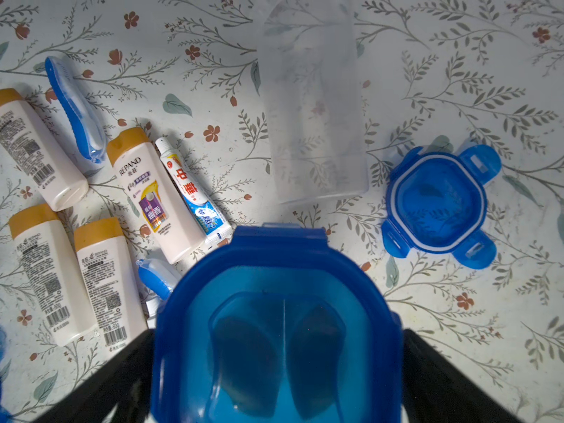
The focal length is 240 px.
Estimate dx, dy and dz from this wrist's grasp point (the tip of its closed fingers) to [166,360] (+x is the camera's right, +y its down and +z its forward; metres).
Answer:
(-0.036, -0.006, -0.022)

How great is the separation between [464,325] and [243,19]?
0.349 metres

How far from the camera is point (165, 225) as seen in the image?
0.675ft

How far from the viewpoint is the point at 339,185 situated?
230mm

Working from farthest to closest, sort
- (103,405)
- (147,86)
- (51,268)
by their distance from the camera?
(147,86), (51,268), (103,405)

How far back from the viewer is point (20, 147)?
214 mm

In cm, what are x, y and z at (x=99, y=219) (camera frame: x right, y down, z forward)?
(-18.2, 0.7, 23.5)

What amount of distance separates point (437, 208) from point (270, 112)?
18.2 centimetres

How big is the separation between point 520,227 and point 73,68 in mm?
466

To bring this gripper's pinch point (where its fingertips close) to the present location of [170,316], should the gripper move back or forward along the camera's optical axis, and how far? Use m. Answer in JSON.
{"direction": "back", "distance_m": 0.020}

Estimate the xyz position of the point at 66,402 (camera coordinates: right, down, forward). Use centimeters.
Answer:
(-5.6, 4.7, 6.2)

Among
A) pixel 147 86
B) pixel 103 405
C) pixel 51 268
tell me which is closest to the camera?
pixel 103 405

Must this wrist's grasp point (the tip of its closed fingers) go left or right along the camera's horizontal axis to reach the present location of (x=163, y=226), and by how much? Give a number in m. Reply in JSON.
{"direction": "left", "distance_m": 0.103}

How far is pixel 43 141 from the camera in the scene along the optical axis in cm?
21.7

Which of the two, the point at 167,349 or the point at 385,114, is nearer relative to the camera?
the point at 167,349

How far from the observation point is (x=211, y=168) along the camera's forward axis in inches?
9.16

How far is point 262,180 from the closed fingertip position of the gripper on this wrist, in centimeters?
15.7

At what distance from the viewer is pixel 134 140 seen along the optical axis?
213 mm

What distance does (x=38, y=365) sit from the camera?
0.755 ft

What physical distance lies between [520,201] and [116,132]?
39.8cm

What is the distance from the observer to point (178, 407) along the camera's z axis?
75 millimetres

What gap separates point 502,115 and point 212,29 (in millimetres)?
298

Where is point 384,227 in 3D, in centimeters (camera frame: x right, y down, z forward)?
(9.7, 1.4, 22.6)

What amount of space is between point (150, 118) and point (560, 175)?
40.0 cm

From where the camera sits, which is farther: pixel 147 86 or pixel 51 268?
pixel 147 86

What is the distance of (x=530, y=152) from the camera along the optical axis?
0.226m
